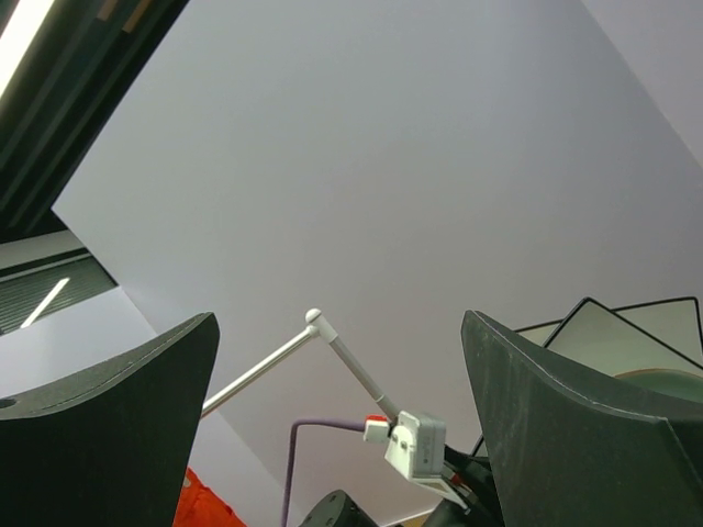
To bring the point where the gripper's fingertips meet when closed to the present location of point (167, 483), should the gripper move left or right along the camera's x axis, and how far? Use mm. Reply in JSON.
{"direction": "left", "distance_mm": 42}

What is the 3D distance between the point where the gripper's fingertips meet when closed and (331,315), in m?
0.836

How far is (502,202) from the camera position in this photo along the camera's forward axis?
78.1cm

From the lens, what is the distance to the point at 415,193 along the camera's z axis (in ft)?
2.723

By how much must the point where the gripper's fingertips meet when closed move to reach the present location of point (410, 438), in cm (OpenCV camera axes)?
(4.8, 11.1, 17.5)

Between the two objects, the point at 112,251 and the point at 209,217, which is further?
the point at 112,251

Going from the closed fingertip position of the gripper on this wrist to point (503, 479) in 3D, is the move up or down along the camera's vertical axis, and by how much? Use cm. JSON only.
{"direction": "down", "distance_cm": 3.5}

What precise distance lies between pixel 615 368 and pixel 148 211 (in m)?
1.048

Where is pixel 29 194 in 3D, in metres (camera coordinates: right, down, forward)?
(-2.149, -0.469, 2.813)

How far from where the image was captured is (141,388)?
9.7 cm

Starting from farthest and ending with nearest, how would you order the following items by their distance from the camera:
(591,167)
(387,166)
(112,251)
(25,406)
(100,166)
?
(112,251) → (100,166) → (387,166) → (591,167) → (25,406)

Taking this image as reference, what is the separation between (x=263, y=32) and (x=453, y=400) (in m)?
0.848

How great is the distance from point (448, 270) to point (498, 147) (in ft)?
0.812

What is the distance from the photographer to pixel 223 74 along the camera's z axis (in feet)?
2.904

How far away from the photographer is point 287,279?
989 millimetres

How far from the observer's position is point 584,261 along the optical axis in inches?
29.86

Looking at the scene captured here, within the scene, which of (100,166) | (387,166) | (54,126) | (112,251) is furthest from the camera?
(54,126)

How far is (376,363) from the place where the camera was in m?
0.981

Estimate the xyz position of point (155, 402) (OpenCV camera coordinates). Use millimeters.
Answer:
(-48, 33, 104)

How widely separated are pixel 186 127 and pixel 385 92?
18.30 inches

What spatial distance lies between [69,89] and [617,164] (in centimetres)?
274.3

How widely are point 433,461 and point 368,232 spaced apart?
607mm

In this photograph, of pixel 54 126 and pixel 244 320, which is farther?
pixel 54 126

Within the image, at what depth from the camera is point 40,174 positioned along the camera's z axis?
2.735 m

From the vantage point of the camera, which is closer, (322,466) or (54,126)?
(322,466)

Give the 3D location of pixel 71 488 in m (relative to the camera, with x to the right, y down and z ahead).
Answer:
(-0.049, 0.038, 0.074)

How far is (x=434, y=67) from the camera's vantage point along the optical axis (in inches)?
29.53
